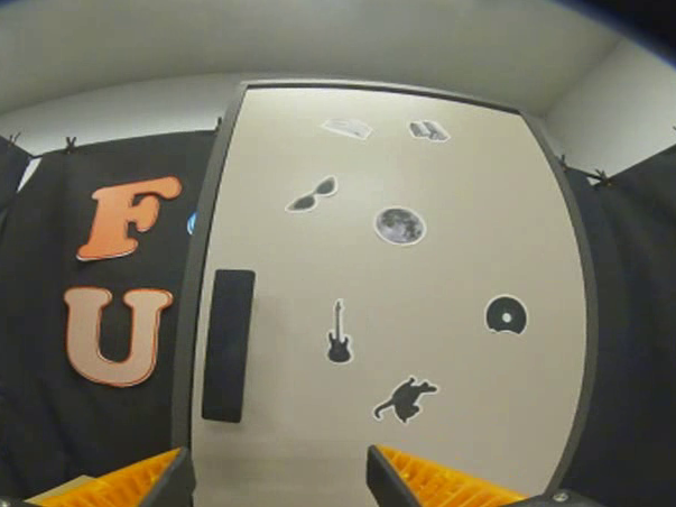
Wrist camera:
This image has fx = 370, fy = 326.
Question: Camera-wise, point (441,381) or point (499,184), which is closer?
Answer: Point (441,381).

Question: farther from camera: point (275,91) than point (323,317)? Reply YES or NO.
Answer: YES.

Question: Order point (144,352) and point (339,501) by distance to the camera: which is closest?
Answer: Point (339,501).

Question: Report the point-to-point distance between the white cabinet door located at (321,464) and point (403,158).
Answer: 35 cm.

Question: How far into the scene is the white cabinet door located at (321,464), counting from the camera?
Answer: 24 cm.

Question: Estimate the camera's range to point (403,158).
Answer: 38 cm.

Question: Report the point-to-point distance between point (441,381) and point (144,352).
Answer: 72 cm.

